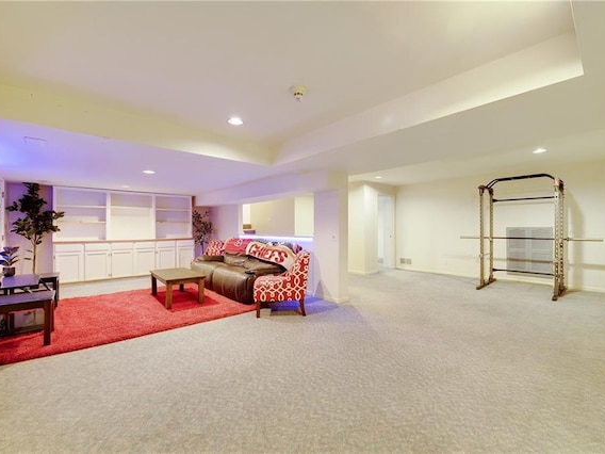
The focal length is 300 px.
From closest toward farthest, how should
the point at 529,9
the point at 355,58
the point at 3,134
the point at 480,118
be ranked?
the point at 529,9
the point at 355,58
the point at 480,118
the point at 3,134

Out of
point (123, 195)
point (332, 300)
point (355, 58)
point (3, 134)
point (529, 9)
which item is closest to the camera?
point (529, 9)

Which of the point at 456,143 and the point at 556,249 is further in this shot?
the point at 556,249

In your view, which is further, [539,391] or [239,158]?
[239,158]

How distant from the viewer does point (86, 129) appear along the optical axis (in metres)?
2.80

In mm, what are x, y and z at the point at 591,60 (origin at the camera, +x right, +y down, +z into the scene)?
(1612, -929, 1602)

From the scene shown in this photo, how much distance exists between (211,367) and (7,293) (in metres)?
3.01

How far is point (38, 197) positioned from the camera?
20.3 ft

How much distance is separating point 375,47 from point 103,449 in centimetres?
283

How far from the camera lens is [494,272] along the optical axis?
6.31m

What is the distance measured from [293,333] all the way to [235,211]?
4839 mm

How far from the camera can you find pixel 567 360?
2.54 meters

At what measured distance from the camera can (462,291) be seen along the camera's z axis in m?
5.26

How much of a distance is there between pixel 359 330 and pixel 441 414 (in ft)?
5.00

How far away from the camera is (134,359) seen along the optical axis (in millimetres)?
2738

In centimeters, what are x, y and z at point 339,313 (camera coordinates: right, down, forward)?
(51, 119, 405)

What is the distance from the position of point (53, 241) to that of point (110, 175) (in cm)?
252

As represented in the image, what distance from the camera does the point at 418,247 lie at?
773 cm

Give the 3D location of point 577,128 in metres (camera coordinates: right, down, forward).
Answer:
(2.51, -0.90, 2.62)

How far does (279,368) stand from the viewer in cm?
253

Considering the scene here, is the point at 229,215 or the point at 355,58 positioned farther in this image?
the point at 229,215

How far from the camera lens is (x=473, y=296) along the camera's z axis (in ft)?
16.0

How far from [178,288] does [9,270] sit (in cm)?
233
